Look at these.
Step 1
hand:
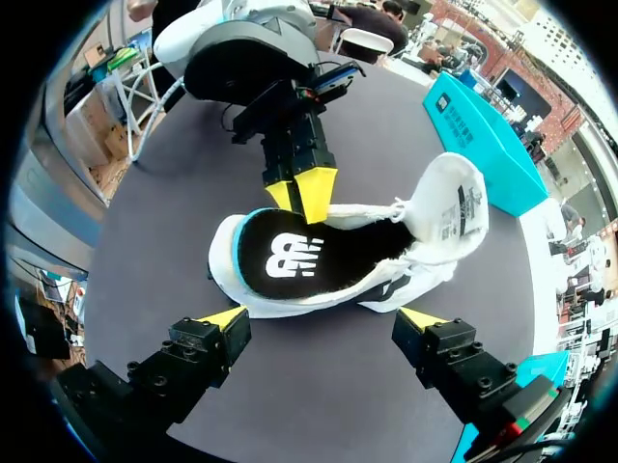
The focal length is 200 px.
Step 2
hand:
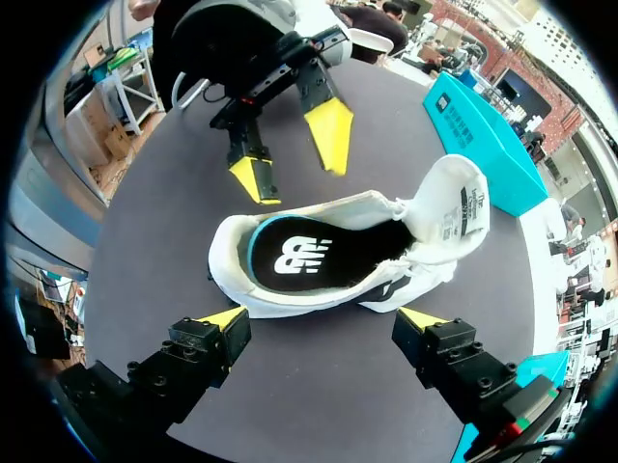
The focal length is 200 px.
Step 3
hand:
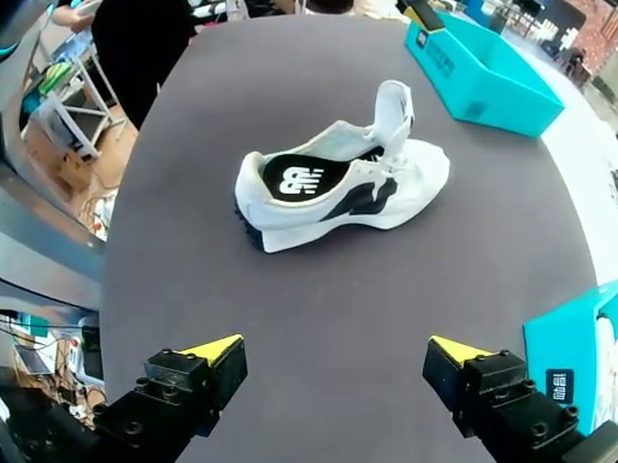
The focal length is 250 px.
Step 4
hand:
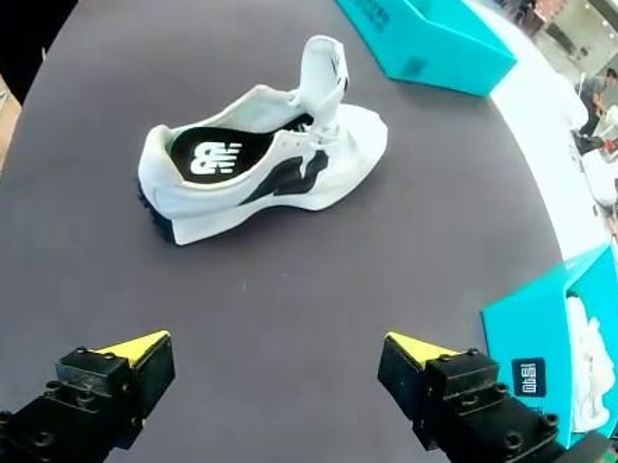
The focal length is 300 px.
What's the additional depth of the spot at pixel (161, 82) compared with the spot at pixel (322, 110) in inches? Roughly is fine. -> 5 inches
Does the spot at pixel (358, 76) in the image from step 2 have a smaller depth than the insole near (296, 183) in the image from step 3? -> No
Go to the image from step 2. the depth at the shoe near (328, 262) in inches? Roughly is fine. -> 7 inches
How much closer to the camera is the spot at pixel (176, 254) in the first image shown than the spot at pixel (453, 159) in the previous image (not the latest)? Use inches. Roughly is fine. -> 7 inches
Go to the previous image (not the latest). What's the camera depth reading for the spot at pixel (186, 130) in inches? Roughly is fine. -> 16 inches
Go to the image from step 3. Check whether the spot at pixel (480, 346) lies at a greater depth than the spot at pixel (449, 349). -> Yes
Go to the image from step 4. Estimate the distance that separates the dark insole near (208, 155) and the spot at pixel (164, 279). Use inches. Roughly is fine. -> 5 inches
